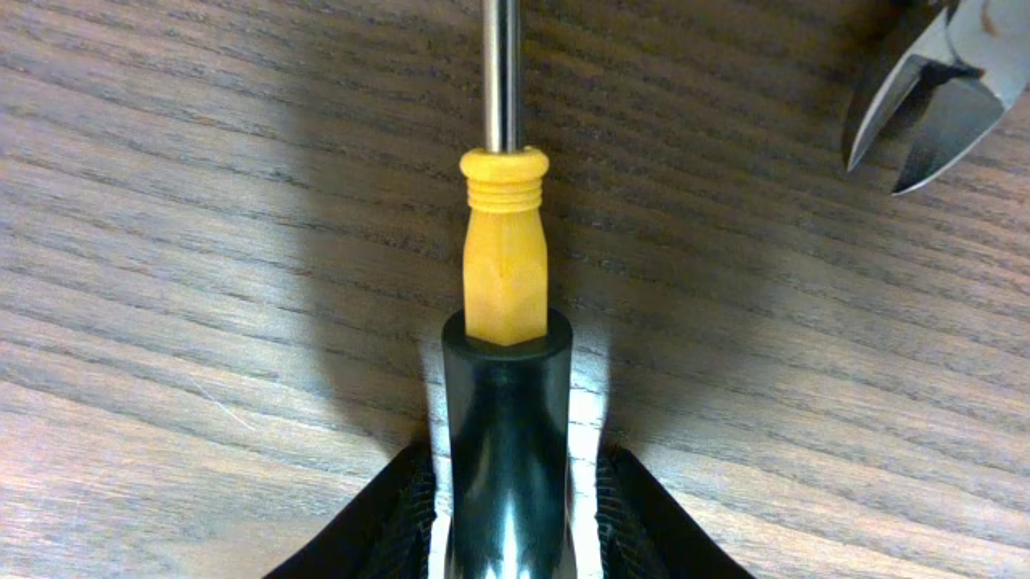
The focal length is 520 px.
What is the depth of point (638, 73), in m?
0.068
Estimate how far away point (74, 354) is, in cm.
8.7
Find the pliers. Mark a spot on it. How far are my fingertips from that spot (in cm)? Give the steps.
Where the fingertips would meet: at (512, 475), depth: about 9.5 cm
Pliers: at (953, 58), depth: about 5.7 cm
Forward = object depth - fingertip depth = 5.7 - 9.5 = -3.8 cm
Right of the fingertips: about 4.9 cm
Down from the fingertips: about -5.9 cm
Straight-line distance = sqrt(forward^2 + right^2 + down^2) = sqrt((-3.8)^2 + 4.9^2 + (-5.9)^2) = 8.6 cm
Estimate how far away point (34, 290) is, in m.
0.082
